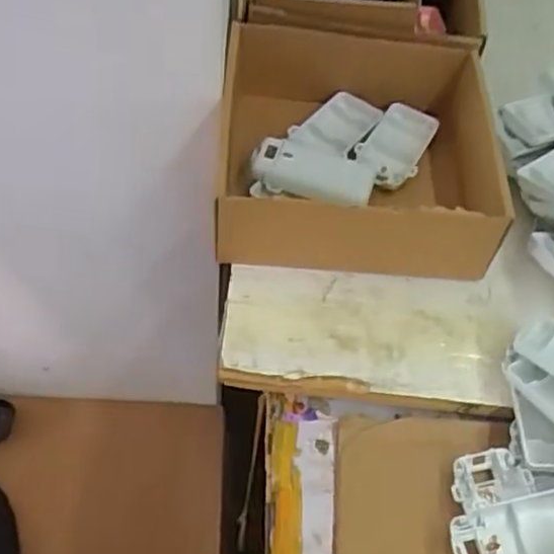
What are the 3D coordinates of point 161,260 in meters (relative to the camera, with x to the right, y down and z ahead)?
(-0.102, -0.013, 0.648)

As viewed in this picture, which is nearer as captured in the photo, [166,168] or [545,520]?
[545,520]

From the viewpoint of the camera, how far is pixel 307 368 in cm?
47.7

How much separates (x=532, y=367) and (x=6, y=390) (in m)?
0.629

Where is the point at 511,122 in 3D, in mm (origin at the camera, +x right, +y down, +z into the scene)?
(191, -124, 588)

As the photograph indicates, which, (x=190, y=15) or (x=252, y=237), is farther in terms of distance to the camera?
(x=252, y=237)

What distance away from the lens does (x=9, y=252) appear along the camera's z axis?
0.628m

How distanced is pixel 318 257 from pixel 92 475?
1.585ft

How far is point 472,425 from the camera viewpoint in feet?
1.572

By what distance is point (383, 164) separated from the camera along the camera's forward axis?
0.593 m

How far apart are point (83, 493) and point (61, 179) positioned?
1.424 feet

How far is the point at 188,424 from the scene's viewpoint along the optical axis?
0.890 meters

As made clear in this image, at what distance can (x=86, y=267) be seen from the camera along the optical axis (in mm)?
648

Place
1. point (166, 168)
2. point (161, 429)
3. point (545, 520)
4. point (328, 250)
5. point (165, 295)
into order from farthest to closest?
point (161, 429), point (165, 295), point (166, 168), point (328, 250), point (545, 520)

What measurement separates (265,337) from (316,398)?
5.5cm

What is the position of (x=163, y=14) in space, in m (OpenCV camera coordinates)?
(-0.059, -0.136, 0.395)

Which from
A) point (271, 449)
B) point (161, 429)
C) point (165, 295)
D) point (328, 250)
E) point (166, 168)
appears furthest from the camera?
point (161, 429)

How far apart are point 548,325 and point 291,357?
0.588 feet

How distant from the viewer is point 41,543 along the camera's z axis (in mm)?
809

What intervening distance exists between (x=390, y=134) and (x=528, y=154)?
0.112m

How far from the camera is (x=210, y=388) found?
0.864m

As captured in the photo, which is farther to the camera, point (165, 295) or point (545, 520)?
point (165, 295)

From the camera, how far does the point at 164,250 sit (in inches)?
25.14
